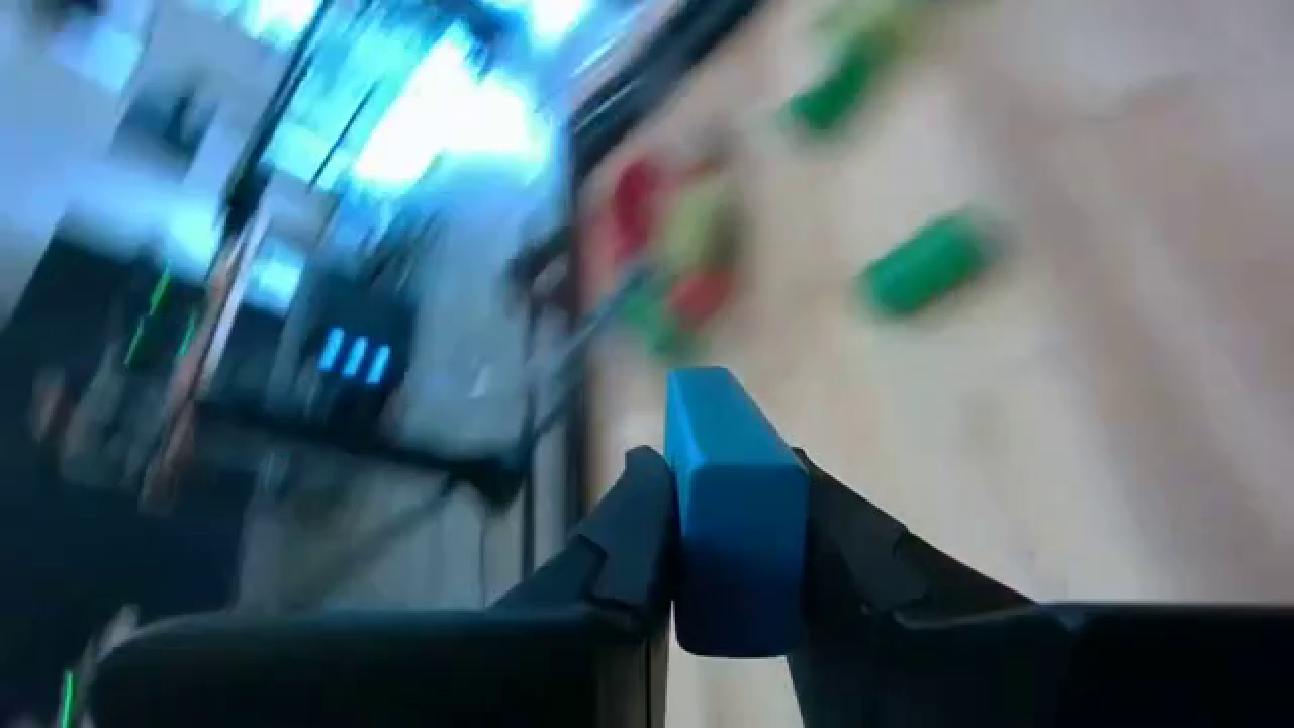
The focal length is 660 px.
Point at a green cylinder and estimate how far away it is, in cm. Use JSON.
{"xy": [937, 261], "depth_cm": 31.2}
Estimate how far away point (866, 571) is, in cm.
6.5
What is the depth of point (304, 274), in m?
3.275
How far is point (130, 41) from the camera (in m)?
3.120
